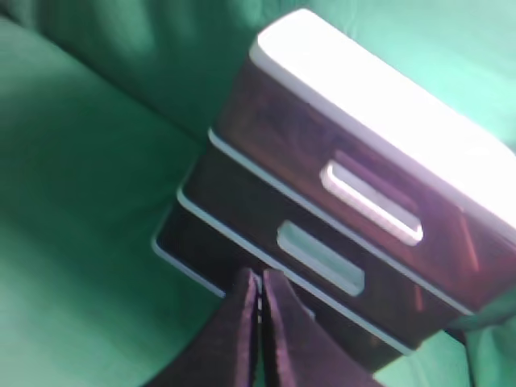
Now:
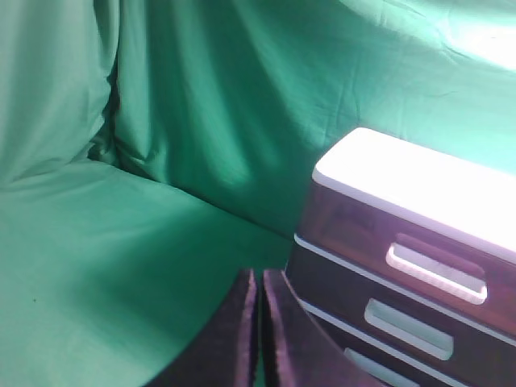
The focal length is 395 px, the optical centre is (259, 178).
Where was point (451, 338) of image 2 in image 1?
[362, 272]
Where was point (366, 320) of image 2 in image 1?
[278, 244]
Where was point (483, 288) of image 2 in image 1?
[418, 227]
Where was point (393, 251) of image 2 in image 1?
[332, 171]
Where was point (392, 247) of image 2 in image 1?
[330, 166]
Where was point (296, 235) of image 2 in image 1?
[211, 132]
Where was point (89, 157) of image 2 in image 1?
out of view
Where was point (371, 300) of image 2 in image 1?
[286, 222]
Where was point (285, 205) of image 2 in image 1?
[194, 92]
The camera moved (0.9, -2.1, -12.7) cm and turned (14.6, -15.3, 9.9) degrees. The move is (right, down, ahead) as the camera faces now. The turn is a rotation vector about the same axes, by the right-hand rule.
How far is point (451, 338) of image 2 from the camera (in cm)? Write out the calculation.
Match in image 1: (362, 272)
Lens distortion: small
Without the rotation = (362, 272) rotated by (-14.6, 15.3, -9.9) degrees = (534, 374)
Parallax in x = 534 - 451 = 83 px
Pixels from centre = 534 - 259 = 275 px
Depth = (focal length * move right - pixels from centre * move ahead) / parallax = (395 * 0.9 - 275 * (-12.7)) / 83 = (355.5 - (-3492.5)) / 83 = 3848 / 83 = 46.4 cm
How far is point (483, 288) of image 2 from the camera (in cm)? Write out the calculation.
Match in image 1: (418, 227)
Lens distortion: small
Without the rotation = (418, 227) rotated by (-14.6, 15.3, -9.9) degrees = (594, 307)
Parallax in x = 594 - 483 = 111 px
Pixels from centre = 594 - 259 = 335 px
Depth = (focal length * move right - pixels from centre * move ahead) / parallax = (395 * 0.9 - 335 * (-12.7)) / 111 = (355.5 - (-4254.5)) / 111 = 4610 / 111 = 41.5 cm
